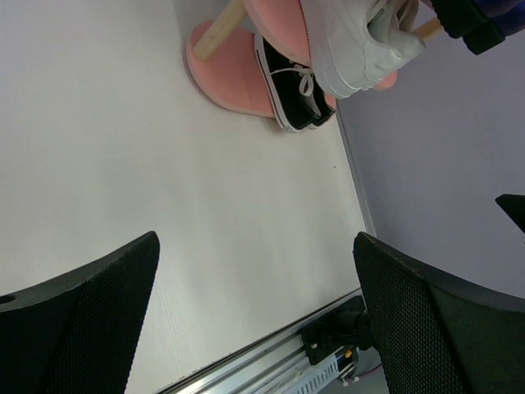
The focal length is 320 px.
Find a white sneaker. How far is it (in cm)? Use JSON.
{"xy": [362, 40], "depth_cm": 41.9}
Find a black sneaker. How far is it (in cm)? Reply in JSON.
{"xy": [303, 110], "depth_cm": 62.6}
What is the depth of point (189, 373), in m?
0.452
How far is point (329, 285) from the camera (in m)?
0.676
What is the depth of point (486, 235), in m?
0.717
